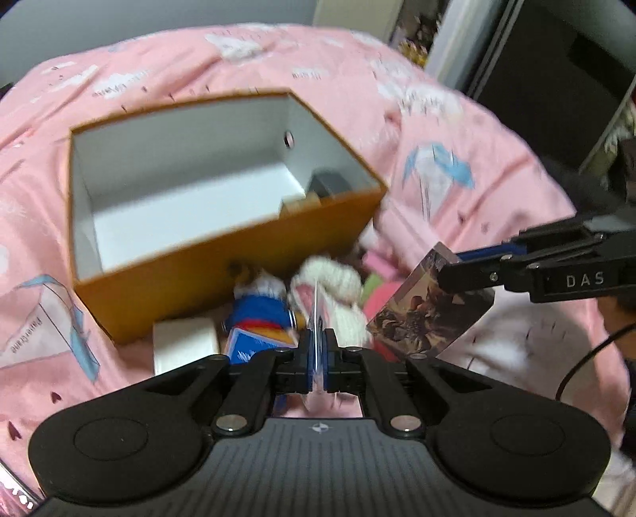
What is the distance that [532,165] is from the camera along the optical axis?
0.344 m

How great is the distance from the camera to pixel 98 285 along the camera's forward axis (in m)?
0.162

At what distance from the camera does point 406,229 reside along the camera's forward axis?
295mm

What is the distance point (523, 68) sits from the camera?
127.7 centimetres

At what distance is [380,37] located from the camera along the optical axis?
2.072 metres

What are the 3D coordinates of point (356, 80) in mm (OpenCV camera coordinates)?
(75, -364, 504)

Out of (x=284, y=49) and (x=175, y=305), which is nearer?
(x=175, y=305)

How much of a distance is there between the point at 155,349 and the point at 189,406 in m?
0.201

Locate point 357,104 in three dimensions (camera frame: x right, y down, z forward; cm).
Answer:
(6.7, -27.5, 45.4)

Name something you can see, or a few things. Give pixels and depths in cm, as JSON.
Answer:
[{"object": "pink duvet", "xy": [437, 119], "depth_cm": 41.4}, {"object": "small white box", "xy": [183, 346], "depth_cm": 23.5}]

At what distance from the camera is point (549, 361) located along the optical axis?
0.185 meters

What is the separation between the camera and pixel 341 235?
0.319 meters

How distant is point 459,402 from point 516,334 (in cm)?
20.6

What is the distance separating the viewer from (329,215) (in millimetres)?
273

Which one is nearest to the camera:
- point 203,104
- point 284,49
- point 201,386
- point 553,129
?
point 201,386

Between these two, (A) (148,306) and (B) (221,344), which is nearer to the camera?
(A) (148,306)

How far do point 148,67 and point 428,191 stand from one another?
0.685 m

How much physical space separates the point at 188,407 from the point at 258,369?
0.029m
